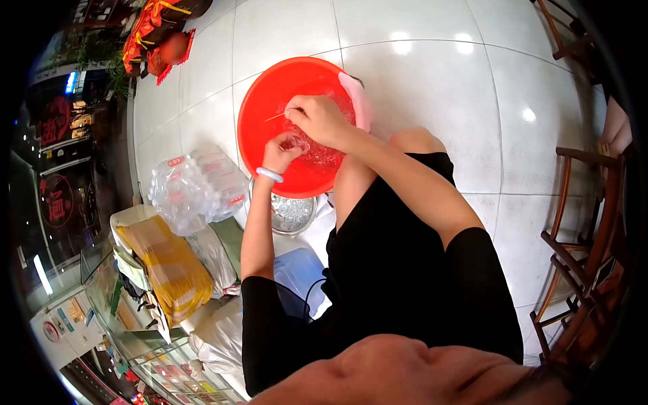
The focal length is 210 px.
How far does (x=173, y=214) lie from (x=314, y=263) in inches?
23.92

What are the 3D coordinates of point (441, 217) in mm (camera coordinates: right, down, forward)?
(173, 21, 266)

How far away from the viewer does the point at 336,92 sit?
1.920ft

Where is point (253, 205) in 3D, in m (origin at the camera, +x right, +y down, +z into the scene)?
(-0.137, 0.005, 0.399)

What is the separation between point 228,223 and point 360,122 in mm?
907

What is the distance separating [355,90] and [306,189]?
0.312m

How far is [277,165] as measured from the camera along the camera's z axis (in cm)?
40.1

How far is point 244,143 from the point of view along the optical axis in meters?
0.545

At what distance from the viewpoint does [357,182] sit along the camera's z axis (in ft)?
1.140

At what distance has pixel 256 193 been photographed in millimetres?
403

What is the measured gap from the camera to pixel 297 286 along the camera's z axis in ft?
2.347

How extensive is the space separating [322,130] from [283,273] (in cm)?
63.5

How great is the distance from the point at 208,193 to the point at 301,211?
40.6 cm

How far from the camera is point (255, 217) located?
15.62 inches

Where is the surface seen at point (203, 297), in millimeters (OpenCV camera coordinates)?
(-538, 425, 752)

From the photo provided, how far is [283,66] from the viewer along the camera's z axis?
1.388 feet

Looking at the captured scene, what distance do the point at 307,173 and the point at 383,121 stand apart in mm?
322

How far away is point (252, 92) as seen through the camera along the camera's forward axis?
1.585 ft
